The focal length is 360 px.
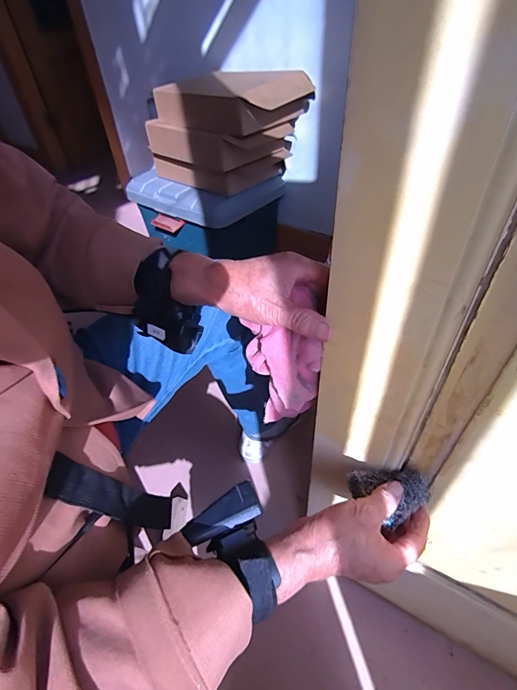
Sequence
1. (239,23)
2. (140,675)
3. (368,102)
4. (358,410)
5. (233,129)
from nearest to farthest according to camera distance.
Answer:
(368,102) → (140,675) → (358,410) → (233,129) → (239,23)

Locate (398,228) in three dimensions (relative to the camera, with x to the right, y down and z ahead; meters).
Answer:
(0.081, -0.068, 0.210)

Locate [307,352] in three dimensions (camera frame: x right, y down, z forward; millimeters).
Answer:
(42, 6, 311)

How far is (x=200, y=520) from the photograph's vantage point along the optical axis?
0.299 m

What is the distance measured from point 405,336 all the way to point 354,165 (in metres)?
0.120

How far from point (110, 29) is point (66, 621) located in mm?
1946

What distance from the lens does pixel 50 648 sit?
206 millimetres

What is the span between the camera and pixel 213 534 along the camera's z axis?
294 mm

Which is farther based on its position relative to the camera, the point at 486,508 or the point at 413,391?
the point at 486,508

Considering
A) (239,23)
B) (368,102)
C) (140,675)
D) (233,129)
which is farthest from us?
(239,23)

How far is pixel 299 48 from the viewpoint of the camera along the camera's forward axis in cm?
103.2

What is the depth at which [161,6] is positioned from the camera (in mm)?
1249

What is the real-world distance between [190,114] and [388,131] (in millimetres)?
1028

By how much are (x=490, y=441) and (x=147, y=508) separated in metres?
0.314

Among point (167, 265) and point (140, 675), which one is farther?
point (167, 265)

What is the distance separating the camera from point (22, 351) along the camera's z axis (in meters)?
0.201

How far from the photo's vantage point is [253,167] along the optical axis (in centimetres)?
105.1

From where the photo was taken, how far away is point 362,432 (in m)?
0.352

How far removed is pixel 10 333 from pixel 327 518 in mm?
258

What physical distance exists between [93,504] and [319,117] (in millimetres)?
1218

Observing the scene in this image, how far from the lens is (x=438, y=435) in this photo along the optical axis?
315mm

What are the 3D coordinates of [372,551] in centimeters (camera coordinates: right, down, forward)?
(8.9, 16.2, 28.3)

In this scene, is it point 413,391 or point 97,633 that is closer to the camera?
point 97,633
